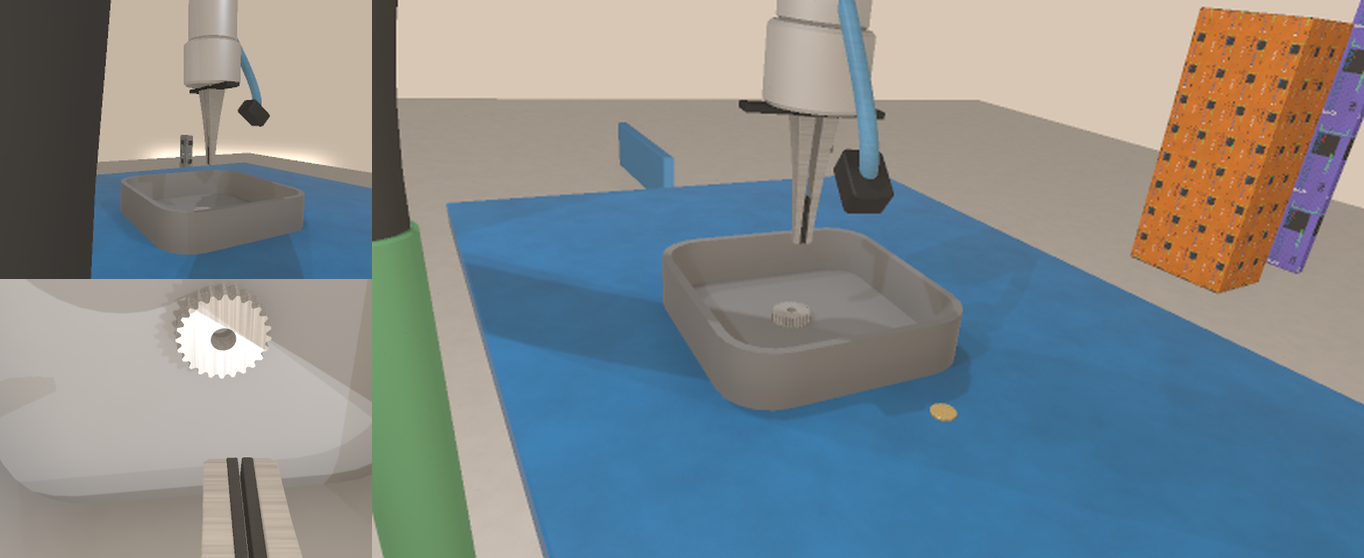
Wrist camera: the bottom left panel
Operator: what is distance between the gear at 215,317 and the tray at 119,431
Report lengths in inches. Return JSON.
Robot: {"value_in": 2.9}
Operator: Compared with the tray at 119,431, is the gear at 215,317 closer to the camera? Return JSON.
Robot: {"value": true}
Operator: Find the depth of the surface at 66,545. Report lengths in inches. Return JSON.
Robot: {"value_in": 8.3}
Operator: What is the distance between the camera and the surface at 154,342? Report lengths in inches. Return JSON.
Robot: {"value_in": 6.5}
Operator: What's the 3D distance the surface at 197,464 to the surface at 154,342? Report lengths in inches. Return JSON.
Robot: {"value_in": 2.8}
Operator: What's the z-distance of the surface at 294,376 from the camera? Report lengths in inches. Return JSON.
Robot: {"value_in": 7.0}
